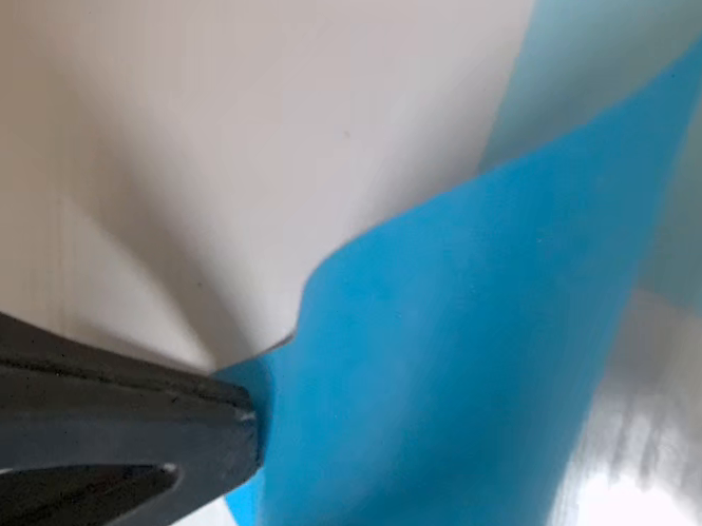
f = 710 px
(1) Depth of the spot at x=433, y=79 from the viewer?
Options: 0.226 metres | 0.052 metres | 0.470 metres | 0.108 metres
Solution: 0.108 metres
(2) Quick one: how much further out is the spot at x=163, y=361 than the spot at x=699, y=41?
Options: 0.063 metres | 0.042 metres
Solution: 0.063 metres
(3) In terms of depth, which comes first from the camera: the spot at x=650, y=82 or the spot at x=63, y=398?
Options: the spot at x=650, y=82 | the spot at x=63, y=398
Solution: the spot at x=650, y=82
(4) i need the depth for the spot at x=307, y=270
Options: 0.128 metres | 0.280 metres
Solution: 0.128 metres
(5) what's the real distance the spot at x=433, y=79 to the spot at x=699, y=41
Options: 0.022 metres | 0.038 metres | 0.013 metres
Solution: 0.038 metres
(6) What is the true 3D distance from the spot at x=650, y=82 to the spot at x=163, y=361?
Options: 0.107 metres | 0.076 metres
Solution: 0.107 metres
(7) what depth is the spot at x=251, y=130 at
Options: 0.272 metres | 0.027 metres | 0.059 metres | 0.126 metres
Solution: 0.126 metres
